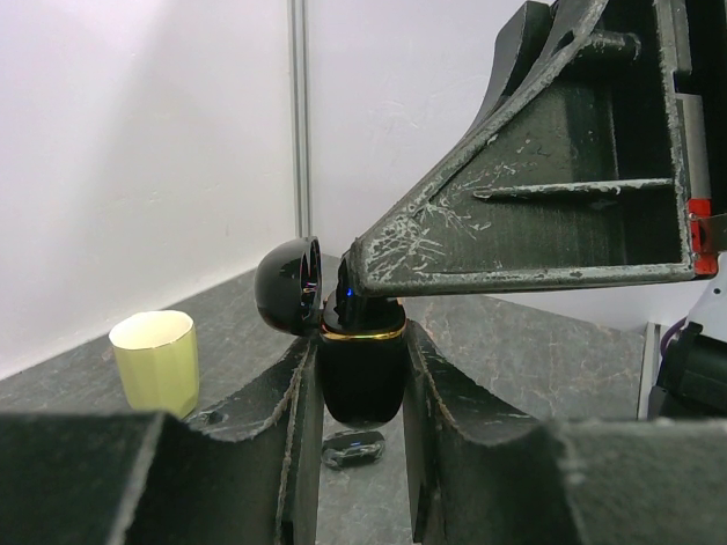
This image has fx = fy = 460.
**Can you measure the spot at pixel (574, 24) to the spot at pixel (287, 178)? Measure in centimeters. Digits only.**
93.0

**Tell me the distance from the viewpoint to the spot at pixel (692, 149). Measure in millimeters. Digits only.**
114

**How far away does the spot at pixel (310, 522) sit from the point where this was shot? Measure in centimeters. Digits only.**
10.1

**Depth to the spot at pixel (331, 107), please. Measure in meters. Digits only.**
0.942

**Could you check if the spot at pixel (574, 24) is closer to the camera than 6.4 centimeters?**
No.

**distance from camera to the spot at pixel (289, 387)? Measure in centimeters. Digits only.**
9.3

